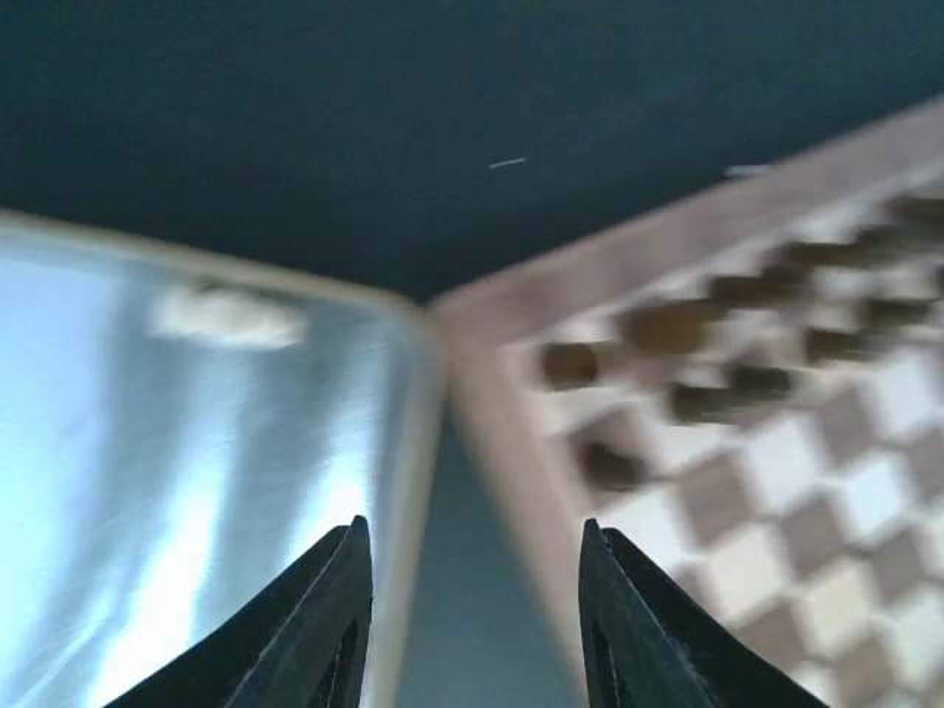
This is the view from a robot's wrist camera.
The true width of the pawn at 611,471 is 1.3cm.
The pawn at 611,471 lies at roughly 18.5cm from the camera.
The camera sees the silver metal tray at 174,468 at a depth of 18.4cm.
